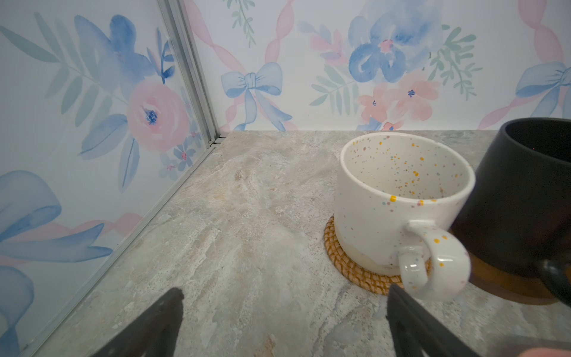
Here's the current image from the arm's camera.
Input: Am I, at my fingertips, closer than 240 millimetres to the tan rattan coaster @ column 375, row 283? (yes/no)
Output: yes
Input: Am I, at my fingertips, closer than 400 millimetres to the black mug @ column 512, row 223? (yes/no)
Output: yes
Input: Am I, at my fingertips, closer than 300 millimetres to the speckled cream mug @ column 405, row 180? (yes/no)
Output: yes
